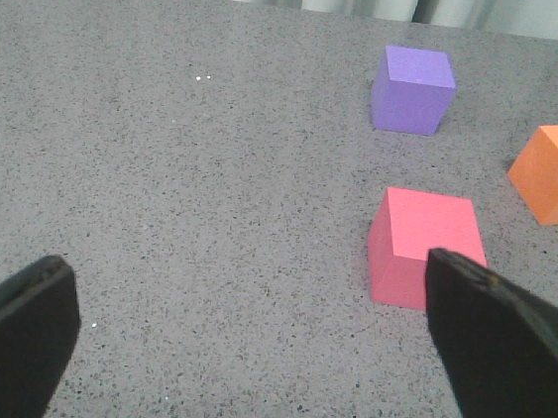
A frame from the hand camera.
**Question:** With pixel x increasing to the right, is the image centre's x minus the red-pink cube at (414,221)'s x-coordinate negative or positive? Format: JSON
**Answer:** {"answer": "negative"}

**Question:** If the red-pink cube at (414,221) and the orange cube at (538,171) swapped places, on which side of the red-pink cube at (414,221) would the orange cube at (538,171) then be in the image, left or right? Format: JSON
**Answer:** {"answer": "left"}

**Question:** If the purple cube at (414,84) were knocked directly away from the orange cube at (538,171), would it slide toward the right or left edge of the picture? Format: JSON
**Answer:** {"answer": "left"}

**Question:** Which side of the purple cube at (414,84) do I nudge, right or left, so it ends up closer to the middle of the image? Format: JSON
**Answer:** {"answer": "right"}

